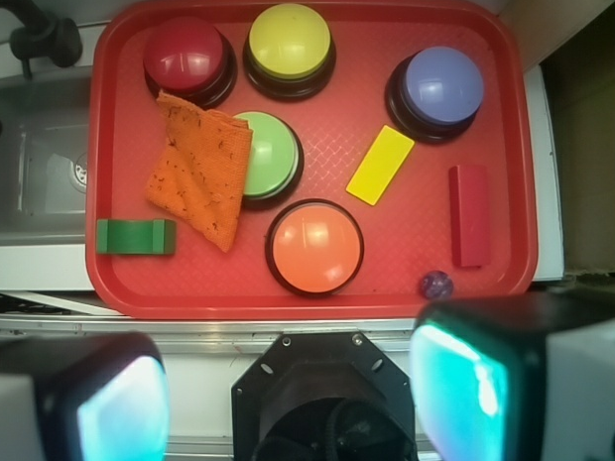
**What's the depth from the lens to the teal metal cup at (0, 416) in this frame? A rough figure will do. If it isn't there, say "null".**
null

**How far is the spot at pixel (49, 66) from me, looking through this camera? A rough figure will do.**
30 centimeters.

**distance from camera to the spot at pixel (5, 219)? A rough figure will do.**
About 28 centimeters.

